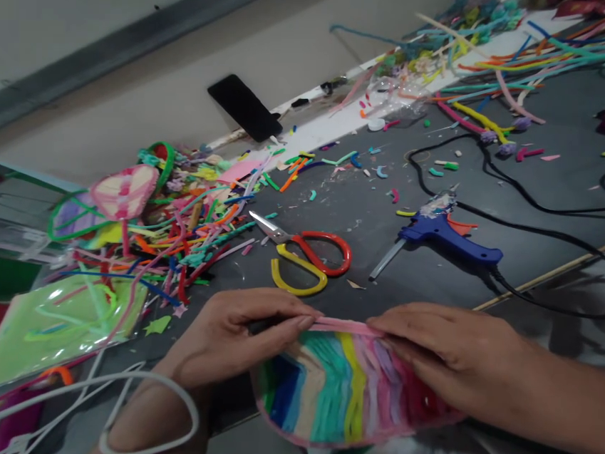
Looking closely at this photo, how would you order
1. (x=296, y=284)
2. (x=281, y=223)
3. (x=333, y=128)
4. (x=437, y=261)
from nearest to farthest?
(x=437, y=261) < (x=296, y=284) < (x=281, y=223) < (x=333, y=128)

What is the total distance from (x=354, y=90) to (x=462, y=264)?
55.6cm

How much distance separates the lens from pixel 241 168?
53.3cm

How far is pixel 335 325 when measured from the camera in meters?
0.182

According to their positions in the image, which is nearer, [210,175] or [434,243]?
[434,243]

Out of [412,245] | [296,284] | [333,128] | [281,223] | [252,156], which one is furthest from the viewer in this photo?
[252,156]

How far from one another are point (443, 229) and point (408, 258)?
2.36 inches

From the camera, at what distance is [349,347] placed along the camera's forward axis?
188mm

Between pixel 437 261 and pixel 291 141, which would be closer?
pixel 437 261

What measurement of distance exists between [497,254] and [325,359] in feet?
0.702

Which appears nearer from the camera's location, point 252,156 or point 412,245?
point 412,245

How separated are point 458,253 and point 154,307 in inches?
17.38

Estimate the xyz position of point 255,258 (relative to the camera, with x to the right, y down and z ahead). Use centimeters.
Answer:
(-6.9, 6.5, 36.6)

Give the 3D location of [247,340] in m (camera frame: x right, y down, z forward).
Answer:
(-0.038, 0.109, 0.169)

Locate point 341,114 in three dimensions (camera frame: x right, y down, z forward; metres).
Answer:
(0.094, -0.350, 0.526)

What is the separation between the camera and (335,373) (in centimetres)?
20.5

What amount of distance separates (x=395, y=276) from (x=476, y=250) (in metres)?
0.093

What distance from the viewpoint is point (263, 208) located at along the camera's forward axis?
428 millimetres

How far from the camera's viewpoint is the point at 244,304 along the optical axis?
0.176m

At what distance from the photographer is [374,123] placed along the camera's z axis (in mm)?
441

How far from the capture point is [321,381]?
0.695 feet

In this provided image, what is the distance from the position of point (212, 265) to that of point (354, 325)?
281 millimetres

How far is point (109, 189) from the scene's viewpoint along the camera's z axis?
1.766 ft
